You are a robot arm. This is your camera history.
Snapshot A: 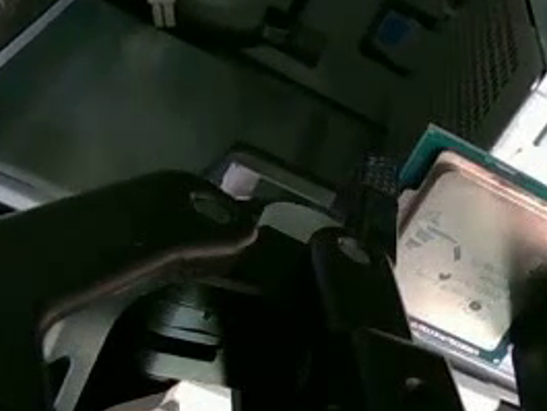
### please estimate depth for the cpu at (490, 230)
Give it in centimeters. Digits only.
13.9

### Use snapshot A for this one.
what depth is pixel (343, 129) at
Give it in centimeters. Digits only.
33.5

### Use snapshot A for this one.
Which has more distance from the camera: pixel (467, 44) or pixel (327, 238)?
pixel (467, 44)

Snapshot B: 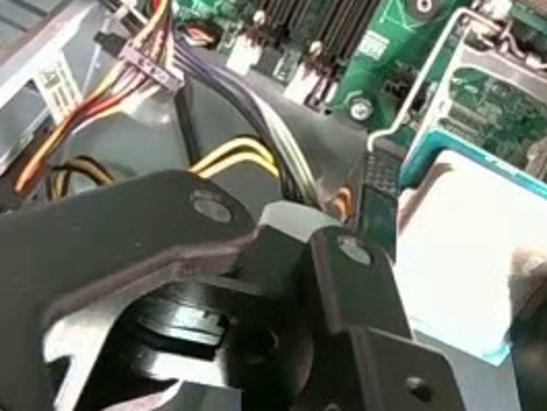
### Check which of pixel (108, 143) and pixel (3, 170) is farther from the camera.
pixel (108, 143)

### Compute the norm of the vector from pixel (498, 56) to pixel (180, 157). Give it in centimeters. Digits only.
12.9

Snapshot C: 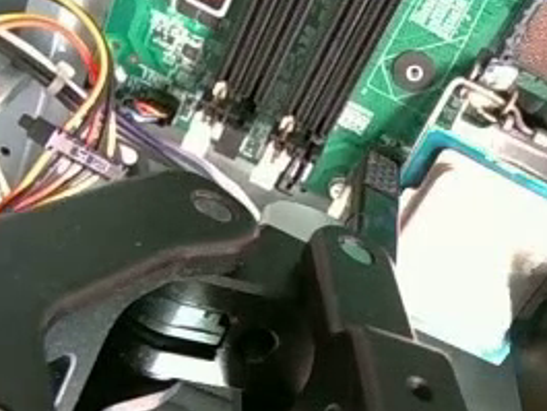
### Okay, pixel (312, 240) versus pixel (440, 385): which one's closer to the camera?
pixel (440, 385)

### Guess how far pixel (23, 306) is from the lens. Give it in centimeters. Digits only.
8.1

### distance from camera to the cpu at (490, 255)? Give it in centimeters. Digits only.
14.4

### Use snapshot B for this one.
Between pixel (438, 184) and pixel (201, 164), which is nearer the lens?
pixel (438, 184)

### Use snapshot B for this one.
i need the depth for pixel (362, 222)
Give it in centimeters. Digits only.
12.9

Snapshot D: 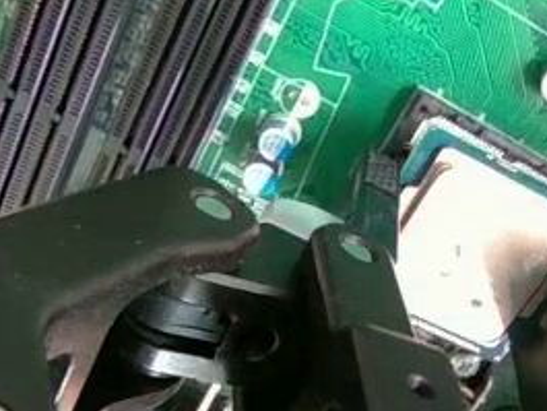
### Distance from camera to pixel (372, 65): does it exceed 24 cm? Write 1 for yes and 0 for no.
0

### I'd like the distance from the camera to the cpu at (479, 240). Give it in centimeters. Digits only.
14.5

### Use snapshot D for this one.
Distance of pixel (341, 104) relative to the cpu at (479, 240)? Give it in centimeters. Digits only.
3.6

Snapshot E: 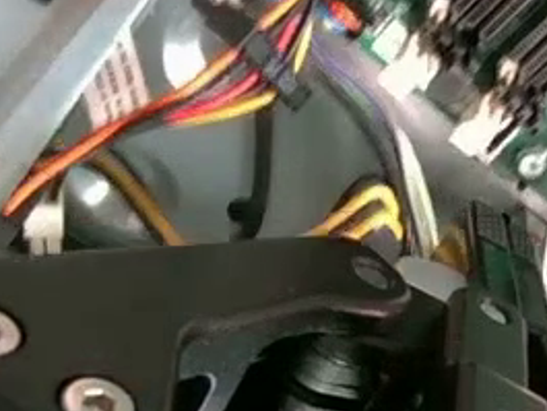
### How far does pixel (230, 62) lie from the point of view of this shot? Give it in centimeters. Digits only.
15.2

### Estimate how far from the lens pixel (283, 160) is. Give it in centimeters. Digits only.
22.3

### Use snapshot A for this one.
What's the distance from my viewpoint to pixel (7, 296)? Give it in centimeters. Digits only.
8.4

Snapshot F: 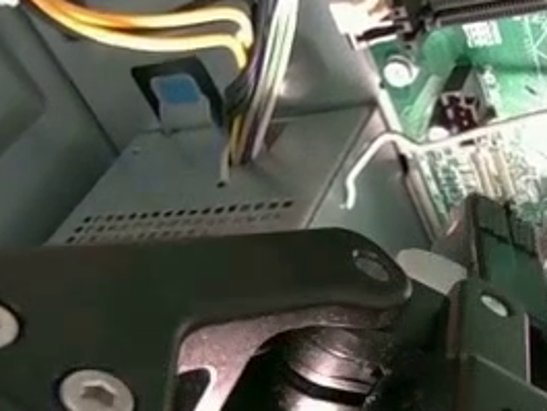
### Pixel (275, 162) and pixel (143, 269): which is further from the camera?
pixel (275, 162)

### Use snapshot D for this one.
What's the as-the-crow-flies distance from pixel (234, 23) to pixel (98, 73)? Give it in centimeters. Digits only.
2.5

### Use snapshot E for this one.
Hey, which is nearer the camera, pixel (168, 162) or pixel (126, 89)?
pixel (126, 89)

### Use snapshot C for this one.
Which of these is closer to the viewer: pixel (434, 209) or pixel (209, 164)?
pixel (434, 209)

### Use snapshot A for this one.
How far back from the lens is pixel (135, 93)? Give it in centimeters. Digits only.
30.7

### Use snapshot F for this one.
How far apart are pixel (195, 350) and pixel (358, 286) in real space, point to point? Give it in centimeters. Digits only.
2.7

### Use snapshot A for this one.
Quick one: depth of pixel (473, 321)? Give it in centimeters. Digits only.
14.9

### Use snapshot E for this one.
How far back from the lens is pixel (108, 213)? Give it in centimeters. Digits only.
24.3

